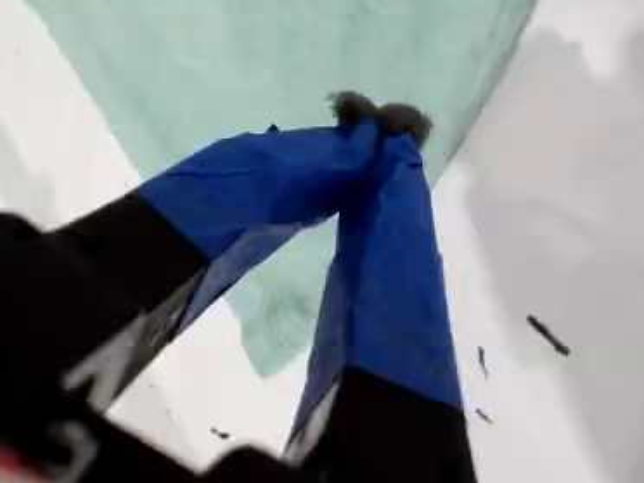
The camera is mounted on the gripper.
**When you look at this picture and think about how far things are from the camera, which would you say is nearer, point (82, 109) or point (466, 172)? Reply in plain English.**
Point (466, 172).

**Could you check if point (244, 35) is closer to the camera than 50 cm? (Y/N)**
Y.

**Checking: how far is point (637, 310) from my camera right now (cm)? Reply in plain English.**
Looks like 25.1 cm.

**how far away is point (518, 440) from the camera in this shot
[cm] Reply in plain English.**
28.1 cm, roughly.

